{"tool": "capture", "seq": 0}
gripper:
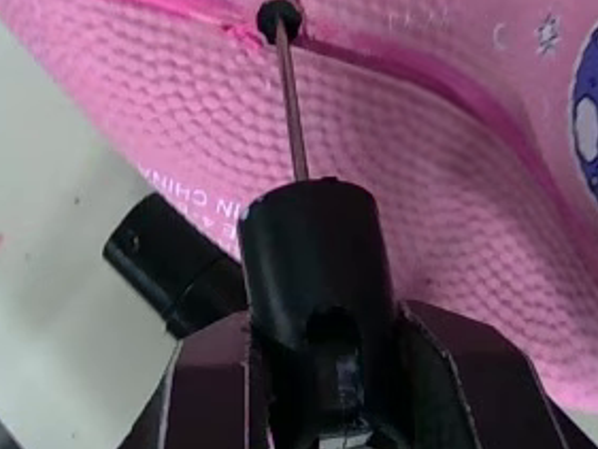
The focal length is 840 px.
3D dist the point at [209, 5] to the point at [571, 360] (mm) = 72
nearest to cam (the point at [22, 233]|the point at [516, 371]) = point at [516, 371]
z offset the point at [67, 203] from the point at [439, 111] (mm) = 123
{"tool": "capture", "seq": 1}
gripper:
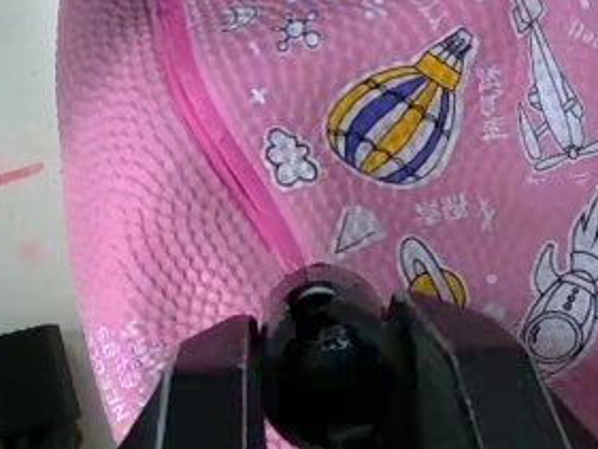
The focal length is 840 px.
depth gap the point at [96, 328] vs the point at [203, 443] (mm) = 63
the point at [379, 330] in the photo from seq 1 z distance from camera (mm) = 98
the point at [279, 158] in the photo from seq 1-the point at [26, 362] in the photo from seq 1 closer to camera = point at [279, 158] in the photo from seq 1
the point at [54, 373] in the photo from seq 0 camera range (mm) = 258
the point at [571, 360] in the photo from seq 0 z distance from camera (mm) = 119
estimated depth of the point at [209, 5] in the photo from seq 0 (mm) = 121
